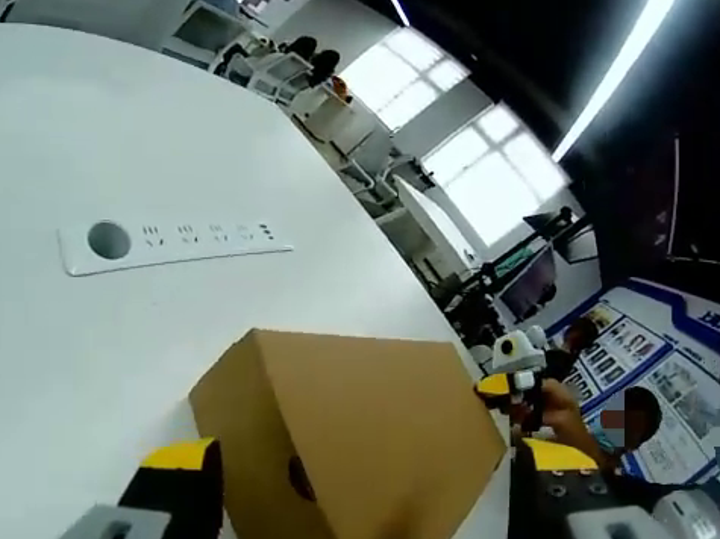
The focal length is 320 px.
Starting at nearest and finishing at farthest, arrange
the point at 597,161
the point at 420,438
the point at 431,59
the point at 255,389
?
the point at 255,389 < the point at 420,438 < the point at 597,161 < the point at 431,59

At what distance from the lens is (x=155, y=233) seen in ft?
0.791

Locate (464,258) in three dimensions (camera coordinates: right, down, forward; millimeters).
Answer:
(665, -82, 1958)

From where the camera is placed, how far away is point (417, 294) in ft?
2.377

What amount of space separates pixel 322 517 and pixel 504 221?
185.52 inches

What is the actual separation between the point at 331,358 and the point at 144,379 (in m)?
0.124

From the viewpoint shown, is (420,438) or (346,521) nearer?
(346,521)

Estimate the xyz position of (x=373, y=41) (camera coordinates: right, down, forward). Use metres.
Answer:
(0.219, -3.883, 4.366)

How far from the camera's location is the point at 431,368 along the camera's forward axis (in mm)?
283

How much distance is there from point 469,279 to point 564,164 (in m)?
3.635

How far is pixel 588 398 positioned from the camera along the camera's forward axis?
2070 millimetres

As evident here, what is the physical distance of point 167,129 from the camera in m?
0.354

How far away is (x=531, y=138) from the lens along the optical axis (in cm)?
399.0

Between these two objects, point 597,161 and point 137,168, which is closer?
point 137,168

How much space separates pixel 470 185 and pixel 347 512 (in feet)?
15.496

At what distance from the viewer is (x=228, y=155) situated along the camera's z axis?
442mm

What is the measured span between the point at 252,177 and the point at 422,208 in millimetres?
1581

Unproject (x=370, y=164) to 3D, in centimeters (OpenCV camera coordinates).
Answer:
(8.6, -86.9, 252.2)

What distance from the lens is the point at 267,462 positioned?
12.4cm

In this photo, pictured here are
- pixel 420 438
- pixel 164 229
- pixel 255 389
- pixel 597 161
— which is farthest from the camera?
pixel 597 161

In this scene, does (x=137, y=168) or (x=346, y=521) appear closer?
(x=346, y=521)

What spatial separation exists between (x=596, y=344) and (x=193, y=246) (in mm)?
3825

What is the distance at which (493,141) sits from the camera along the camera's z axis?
13.688 ft
